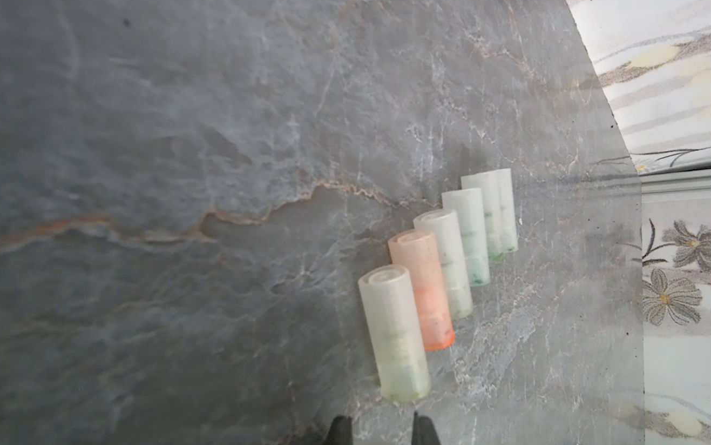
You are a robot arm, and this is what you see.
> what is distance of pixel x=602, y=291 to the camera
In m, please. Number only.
0.35
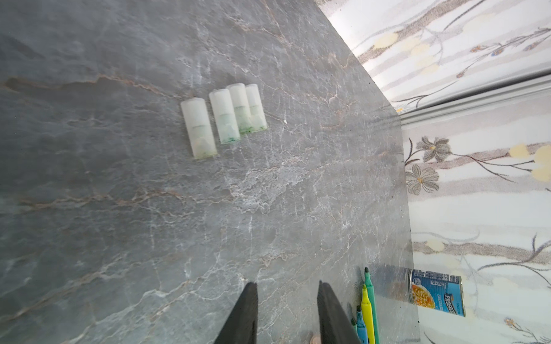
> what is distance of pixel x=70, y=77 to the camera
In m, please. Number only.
0.11
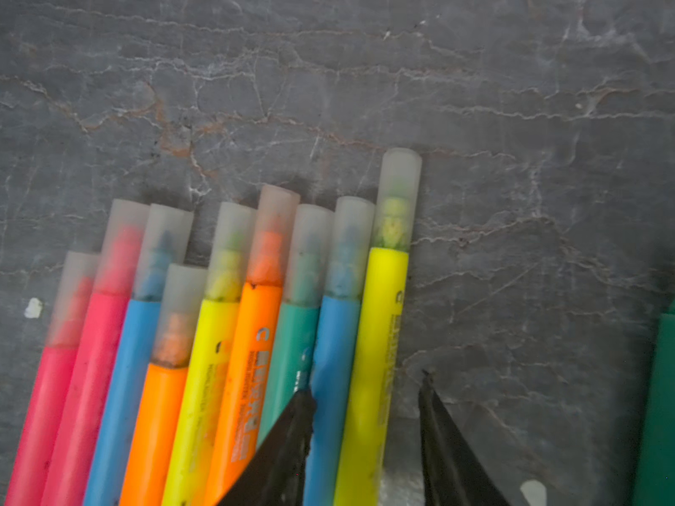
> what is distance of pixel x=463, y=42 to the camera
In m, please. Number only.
0.11
